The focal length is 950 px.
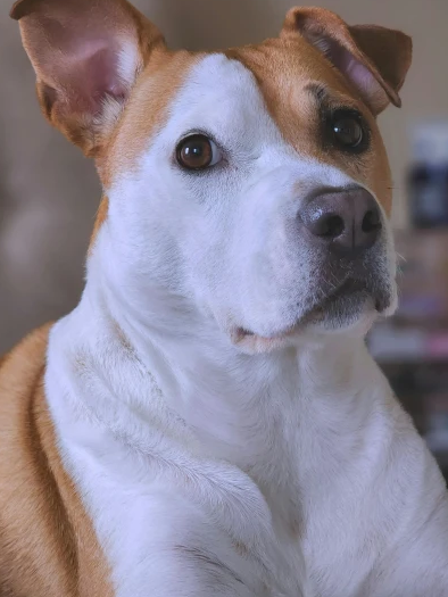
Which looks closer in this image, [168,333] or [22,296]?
[168,333]

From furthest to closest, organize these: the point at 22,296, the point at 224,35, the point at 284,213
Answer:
the point at 224,35
the point at 22,296
the point at 284,213

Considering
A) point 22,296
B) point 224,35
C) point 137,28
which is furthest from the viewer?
point 224,35

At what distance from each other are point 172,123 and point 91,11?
0.70 ft

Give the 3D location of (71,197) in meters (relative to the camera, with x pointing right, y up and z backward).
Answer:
(-0.34, 0.23, -2.13)

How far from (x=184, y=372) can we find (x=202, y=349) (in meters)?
0.04

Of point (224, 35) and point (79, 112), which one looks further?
point (224, 35)

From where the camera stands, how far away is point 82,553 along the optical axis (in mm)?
1055

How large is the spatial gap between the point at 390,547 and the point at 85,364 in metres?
0.42

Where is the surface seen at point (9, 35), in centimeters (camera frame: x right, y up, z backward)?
(-47, 58, -209)

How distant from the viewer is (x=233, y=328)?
3.37ft

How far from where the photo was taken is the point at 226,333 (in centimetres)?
104

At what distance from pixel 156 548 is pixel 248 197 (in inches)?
15.1

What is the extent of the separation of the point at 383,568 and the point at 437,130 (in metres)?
2.23

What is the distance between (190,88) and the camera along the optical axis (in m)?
1.14

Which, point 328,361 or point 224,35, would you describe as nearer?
point 328,361

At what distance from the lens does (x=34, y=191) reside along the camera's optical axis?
2.13 m

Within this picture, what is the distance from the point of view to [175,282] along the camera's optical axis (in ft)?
3.50

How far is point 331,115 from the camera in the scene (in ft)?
3.72

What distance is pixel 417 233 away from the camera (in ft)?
9.91

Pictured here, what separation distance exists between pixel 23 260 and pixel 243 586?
1276mm

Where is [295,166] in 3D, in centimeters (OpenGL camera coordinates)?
(8, 14, -104)

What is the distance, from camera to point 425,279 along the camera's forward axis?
3.07 metres
